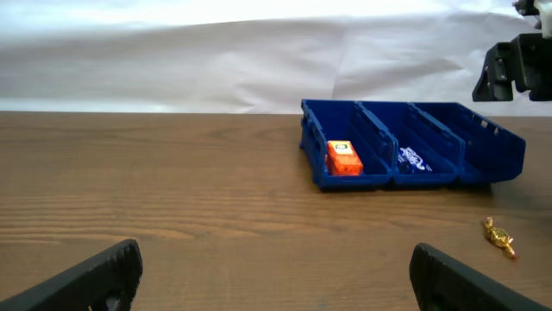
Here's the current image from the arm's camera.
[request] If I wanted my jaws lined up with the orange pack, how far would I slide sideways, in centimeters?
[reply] 8.5 cm right
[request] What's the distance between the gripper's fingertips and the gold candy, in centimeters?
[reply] 36.2 cm
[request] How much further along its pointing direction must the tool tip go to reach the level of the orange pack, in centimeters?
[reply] 27.9 cm
